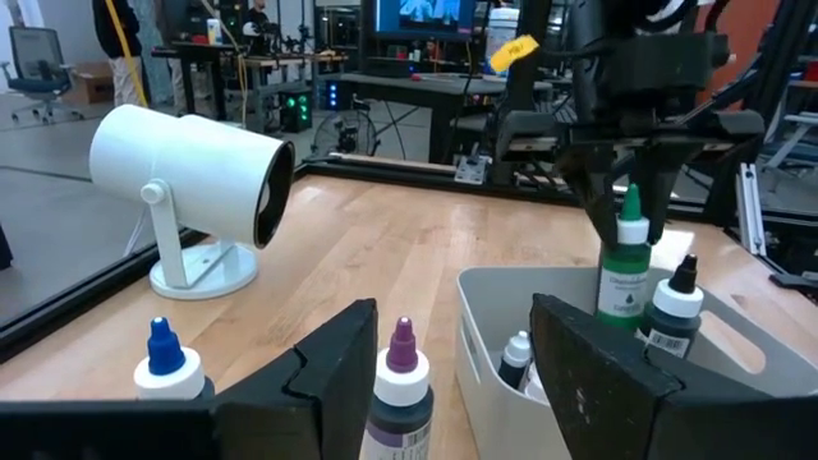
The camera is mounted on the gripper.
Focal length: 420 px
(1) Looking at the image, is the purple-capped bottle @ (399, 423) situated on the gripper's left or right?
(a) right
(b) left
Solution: b
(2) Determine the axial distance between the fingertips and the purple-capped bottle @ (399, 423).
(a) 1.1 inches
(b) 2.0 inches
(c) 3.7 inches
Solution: b
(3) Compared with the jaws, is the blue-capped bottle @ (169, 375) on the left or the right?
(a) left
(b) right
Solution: a
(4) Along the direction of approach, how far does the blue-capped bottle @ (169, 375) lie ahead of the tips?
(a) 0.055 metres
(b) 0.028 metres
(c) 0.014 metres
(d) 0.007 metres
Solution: a
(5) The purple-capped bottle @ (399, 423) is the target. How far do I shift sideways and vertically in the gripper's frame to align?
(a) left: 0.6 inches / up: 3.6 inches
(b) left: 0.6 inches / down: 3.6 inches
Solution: b
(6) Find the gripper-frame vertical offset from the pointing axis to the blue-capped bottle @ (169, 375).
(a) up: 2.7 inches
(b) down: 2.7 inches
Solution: b
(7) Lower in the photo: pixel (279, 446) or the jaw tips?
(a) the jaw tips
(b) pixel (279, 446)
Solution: b
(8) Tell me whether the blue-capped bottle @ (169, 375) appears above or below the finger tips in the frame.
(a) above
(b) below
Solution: b
